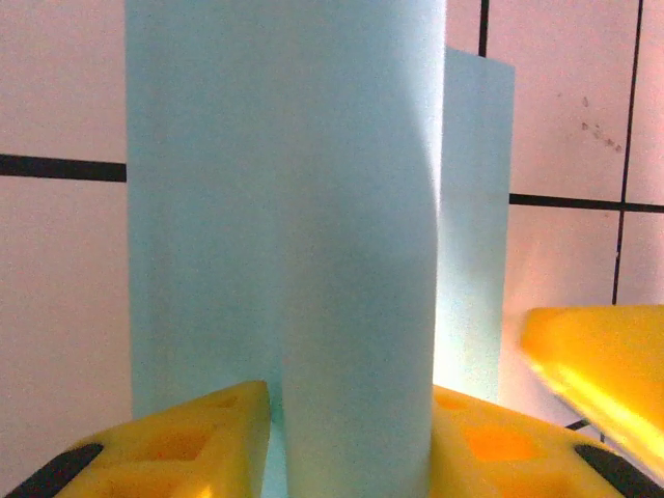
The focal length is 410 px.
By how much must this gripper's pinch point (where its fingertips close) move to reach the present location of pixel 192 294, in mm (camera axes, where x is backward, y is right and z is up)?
(-1, -33, 24)

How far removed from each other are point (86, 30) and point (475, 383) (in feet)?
0.498

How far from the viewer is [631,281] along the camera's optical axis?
0.653ft

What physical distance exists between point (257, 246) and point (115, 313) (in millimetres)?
35

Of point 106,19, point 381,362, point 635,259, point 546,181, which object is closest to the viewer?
point 381,362

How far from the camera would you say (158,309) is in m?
0.091

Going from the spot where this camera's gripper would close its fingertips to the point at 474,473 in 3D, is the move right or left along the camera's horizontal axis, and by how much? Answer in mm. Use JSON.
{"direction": "right", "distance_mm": 19}

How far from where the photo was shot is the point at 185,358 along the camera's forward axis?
0.095 meters

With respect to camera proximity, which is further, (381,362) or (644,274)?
(644,274)

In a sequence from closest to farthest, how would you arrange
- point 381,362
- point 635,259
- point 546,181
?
point 381,362
point 546,181
point 635,259

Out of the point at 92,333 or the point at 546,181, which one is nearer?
the point at 92,333

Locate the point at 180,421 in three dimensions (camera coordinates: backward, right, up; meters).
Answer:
(-0.072, -0.026, -0.030)

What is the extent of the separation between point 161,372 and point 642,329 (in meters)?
0.112

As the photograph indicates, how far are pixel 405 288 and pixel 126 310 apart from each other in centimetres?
6.2

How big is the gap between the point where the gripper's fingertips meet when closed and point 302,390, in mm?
33

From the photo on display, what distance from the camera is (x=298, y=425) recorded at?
0.066m

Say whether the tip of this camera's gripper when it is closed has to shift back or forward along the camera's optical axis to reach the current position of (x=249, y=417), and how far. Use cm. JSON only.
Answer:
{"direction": "back", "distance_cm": 2.0}

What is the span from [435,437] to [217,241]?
0.204 ft

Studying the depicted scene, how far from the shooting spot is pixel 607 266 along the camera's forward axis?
0.187 m

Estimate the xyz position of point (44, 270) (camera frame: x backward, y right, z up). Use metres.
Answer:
(-0.080, -0.056, -0.004)

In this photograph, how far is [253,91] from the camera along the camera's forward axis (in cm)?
9.7

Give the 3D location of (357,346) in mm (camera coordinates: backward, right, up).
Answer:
(-60, 4, -14)

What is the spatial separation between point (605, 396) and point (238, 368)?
0.292ft

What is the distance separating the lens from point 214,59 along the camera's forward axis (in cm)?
9.2

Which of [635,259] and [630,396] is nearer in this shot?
[630,396]

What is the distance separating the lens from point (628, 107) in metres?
0.183

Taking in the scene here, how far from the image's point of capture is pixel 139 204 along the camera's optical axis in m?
0.088
